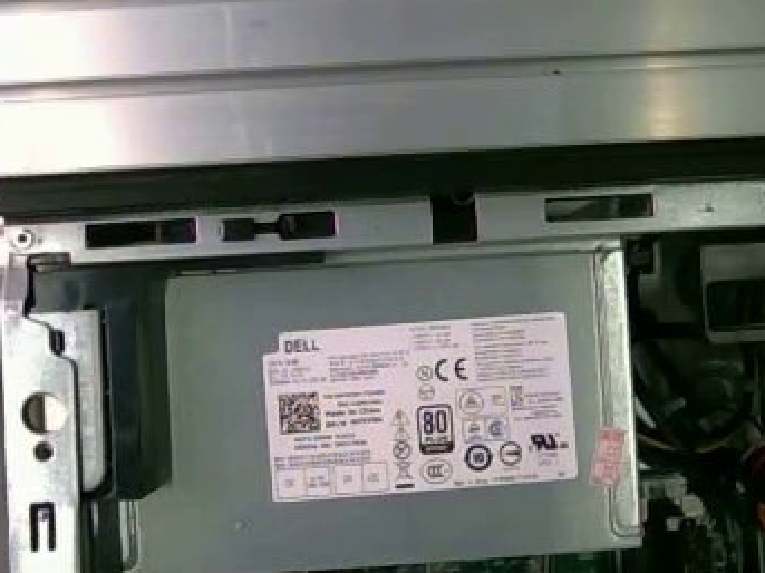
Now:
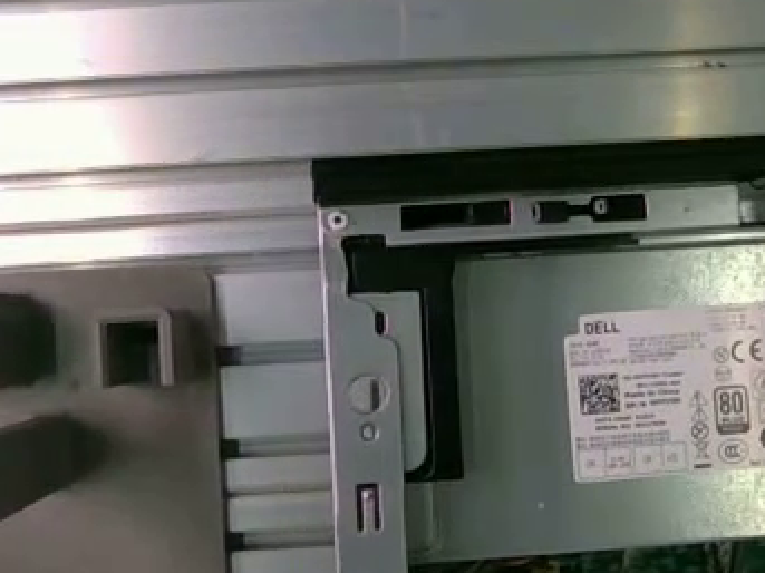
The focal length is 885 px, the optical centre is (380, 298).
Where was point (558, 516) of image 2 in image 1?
[256, 536]
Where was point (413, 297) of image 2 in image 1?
[93, 316]
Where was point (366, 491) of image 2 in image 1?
[42, 511]
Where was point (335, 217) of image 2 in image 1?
[20, 235]
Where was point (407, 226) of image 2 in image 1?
[91, 244]
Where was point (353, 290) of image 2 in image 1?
[30, 309]
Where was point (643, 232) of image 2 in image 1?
[333, 251]
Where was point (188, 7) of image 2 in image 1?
[12, 16]
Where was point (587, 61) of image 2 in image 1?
[415, 69]
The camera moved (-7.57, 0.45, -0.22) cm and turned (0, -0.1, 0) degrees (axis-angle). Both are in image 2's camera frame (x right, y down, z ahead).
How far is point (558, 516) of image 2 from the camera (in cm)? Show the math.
Match in image 1: (256, 536)
Lens distortion: small
With the camera's turn undone = (256, 536) rotated by (0, 0.1, 0) degrees = (258, 536)
Shift in x = 258 - 558 = -300 px
Pixels from centre = 258 - 380 = -122 px
Depth = (focal length * move right - pixels from centre * move ahead) / shift = (885 * (-7.57) - (-122) * (-0.22)) / (-300) = (-6699.45 - 26.84) / (-300) = -6726.29 / (-300) = 22.4 cm
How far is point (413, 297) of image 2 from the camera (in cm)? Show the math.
Match in image 1: (93, 316)
Lens distortion: small
With the camera's turn undone = (93, 316) rotated by (0, 0.1, 0) degrees = (95, 316)
Shift in x = 95 - 413 = -318 px
Pixels from centre = 95 - 380 = -285 px
Depth = (focal length * move right - pixels from centre * move ahead) / shift = (885 * (-7.57) - (-285) * (-0.22)) / (-318) = (-6699.45 - 62.7) / (-318) = -6762.15 / (-318) = 21.3 cm
